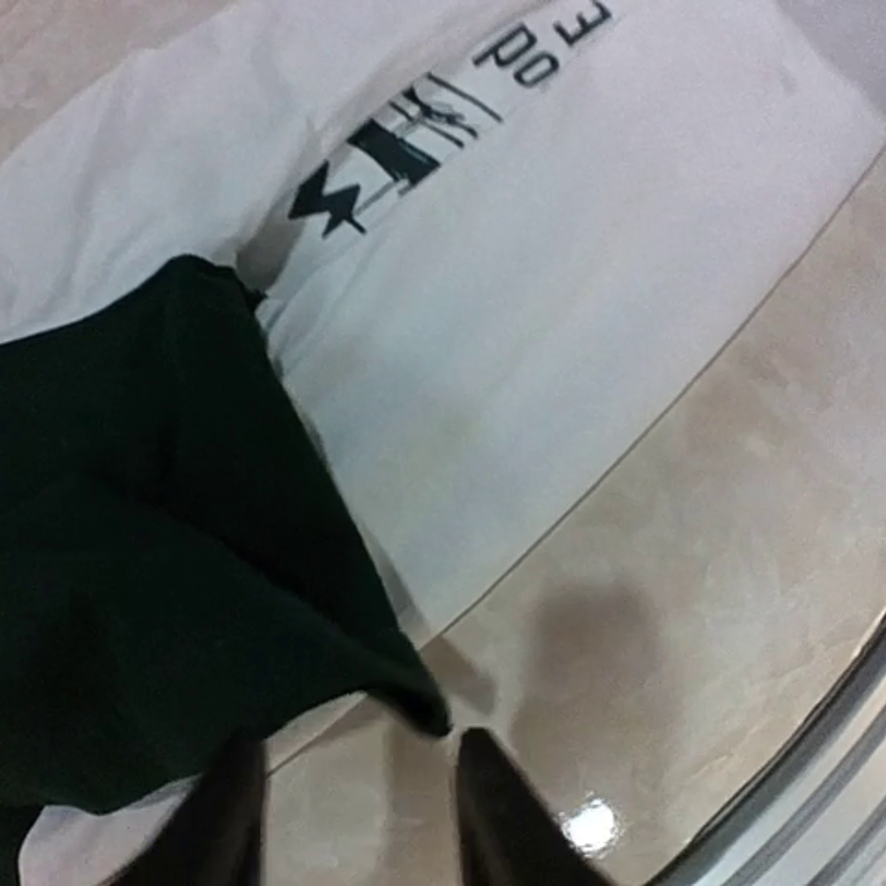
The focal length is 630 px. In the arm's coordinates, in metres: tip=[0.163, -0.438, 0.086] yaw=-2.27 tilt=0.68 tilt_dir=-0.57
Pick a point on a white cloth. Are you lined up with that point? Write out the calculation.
White cloth: at (477, 351)
Spot straight below the gripper: (390, 685)
Gap right in the image ≈ 0.027 m
Gap up in the image ≈ 0.096 m
Image right, in the arm's axes = (cos(yaw), sin(yaw)) = (cos(-2.27), sin(-2.27)) = (-0.644, -0.765)
Image up, in the arm's axes = (-sin(yaw), cos(yaw)) = (0.765, -0.644)
Move = gap right · image right + gap up · image up = 0.027 · (-0.644, -0.765) + 0.096 · (0.765, -0.644) = (0.056, -0.082) m
Target = tip + move = (0.163, -0.438) + (0.056, -0.082) = (0.219, -0.520) m
Length of the move = √(0.056² + (-0.082)²) = 0.099 m
Lined up (within 0.02 m)? 0.099 ≥ 0.02, so no
